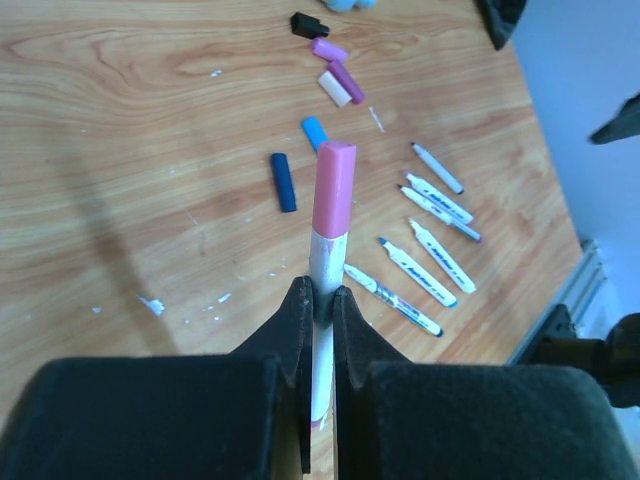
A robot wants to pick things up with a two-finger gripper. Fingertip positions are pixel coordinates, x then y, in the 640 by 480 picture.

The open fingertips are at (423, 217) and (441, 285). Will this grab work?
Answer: No

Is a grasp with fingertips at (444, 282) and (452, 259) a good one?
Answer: Yes

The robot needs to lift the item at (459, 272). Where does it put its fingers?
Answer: [[428, 269], [448, 250]]

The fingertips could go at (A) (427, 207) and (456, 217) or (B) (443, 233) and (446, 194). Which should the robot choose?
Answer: B

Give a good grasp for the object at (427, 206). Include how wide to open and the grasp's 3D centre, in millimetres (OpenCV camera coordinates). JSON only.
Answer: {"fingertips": [[441, 234], [444, 191]], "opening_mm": 49, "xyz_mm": [119, -32, 400]}

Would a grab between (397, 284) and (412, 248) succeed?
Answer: Yes

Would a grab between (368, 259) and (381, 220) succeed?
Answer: No

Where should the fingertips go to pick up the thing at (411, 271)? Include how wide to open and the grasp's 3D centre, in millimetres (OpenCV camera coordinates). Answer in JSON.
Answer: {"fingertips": [[411, 291], [420, 261]], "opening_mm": 33, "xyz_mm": [82, 30, 358]}

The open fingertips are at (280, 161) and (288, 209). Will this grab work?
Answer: No

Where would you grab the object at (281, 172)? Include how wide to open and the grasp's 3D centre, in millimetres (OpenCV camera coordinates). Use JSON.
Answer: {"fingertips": [[261, 186], [299, 183]], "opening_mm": 33, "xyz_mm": [-32, -42, 281]}

